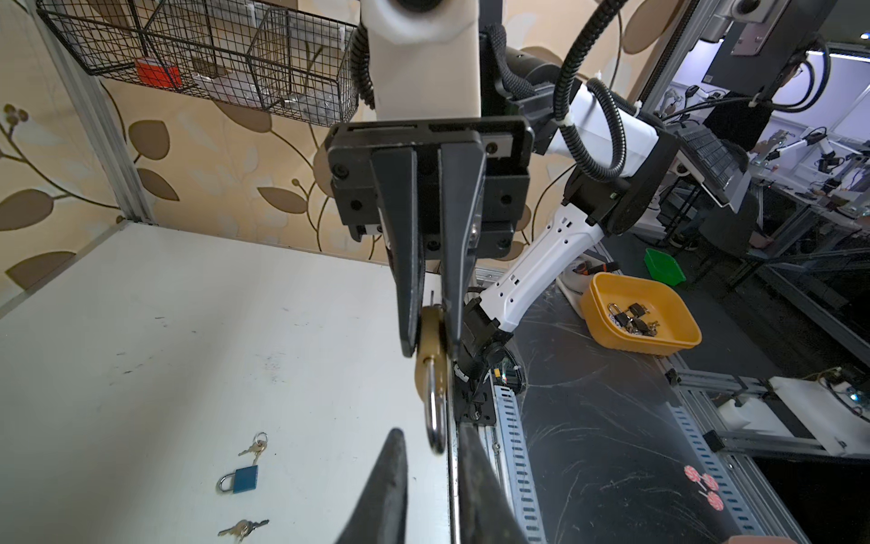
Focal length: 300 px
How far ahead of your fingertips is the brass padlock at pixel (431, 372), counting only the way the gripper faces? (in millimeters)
I'd say 14 millimeters.

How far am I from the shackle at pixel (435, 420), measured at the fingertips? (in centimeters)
Distance is 0.9 centimeters.

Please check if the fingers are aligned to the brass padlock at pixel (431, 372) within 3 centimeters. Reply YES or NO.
YES

